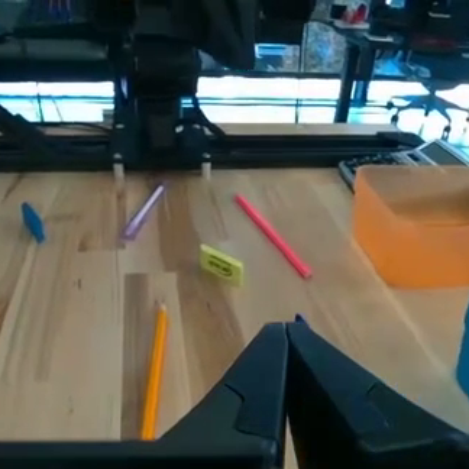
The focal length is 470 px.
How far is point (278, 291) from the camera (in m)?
0.404
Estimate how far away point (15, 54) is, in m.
0.810
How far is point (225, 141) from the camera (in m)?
0.633
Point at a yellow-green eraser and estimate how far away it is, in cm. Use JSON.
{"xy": [223, 264], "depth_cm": 40.8}
